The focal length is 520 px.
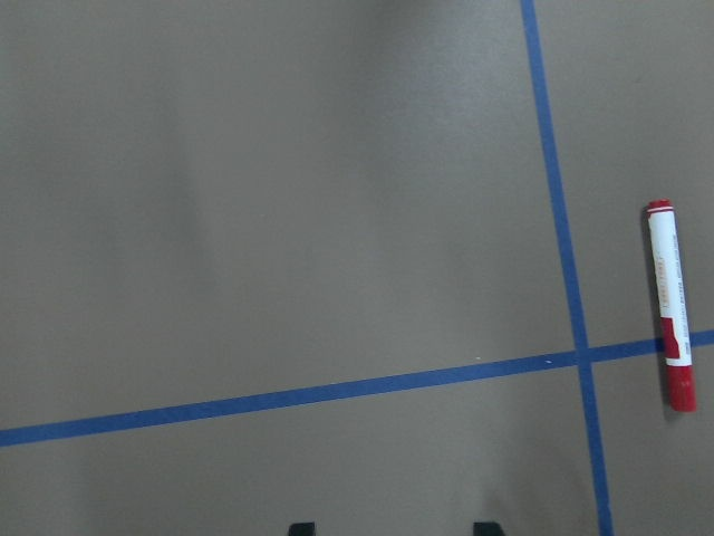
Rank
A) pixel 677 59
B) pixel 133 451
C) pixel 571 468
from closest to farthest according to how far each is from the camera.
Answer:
pixel 133 451 → pixel 571 468 → pixel 677 59

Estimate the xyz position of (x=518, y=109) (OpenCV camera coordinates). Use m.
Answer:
(0.112, -0.111, 0.360)

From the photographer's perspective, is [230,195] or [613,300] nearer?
[230,195]

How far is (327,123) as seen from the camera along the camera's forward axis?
0.346 meters

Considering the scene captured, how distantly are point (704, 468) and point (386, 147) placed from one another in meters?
0.316

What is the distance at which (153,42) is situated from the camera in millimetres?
336

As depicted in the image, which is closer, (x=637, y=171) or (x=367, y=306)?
(x=367, y=306)

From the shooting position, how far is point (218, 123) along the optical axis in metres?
0.338

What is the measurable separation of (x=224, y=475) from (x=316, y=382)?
0.266 feet

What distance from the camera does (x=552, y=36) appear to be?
0.366 m

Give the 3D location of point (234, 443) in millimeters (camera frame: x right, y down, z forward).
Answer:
(-78, 110, 329)

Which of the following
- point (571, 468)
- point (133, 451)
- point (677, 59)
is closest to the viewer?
point (133, 451)

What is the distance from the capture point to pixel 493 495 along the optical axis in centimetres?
34.5

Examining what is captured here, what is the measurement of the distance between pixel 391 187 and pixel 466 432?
0.172 metres

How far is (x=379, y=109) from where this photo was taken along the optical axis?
0.350 meters

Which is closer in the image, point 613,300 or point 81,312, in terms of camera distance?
point 81,312

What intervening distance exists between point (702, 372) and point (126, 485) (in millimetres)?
395

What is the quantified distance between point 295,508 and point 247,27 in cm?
31.5

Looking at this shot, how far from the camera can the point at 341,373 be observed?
1.110 feet

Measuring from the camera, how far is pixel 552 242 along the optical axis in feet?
1.175

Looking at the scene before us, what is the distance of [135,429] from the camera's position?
0.323m

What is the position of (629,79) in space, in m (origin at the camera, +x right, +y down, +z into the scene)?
(0.196, -0.137, 0.370)
